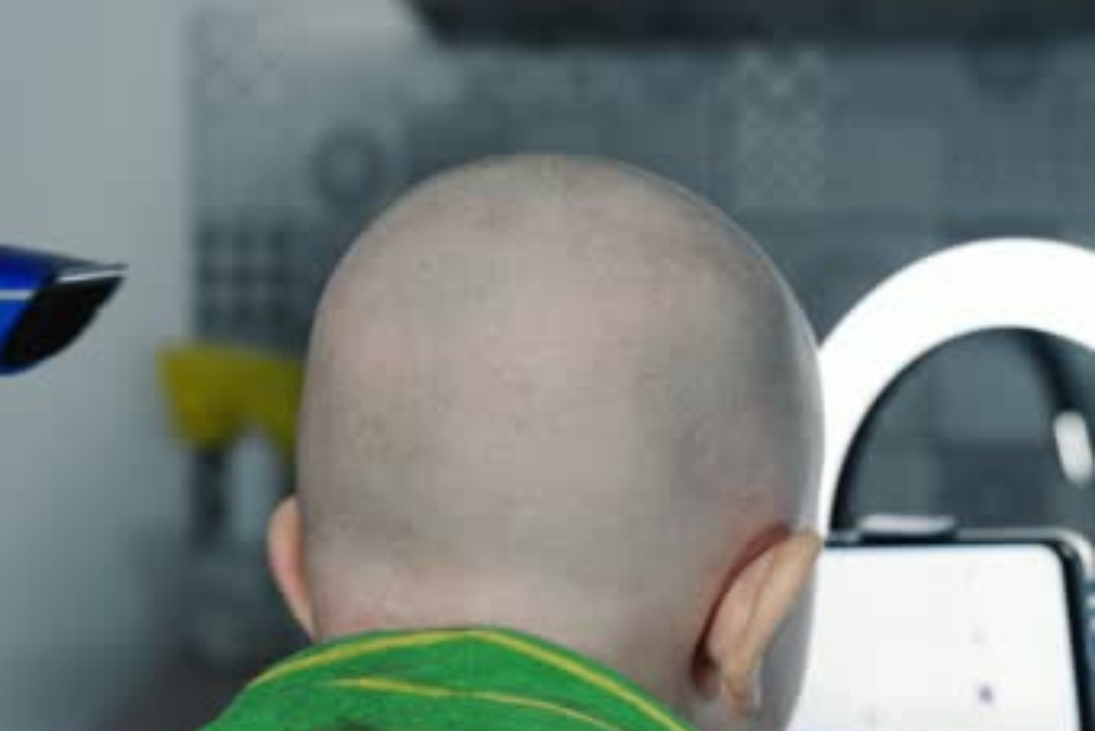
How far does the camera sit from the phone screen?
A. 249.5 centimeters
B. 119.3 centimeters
B

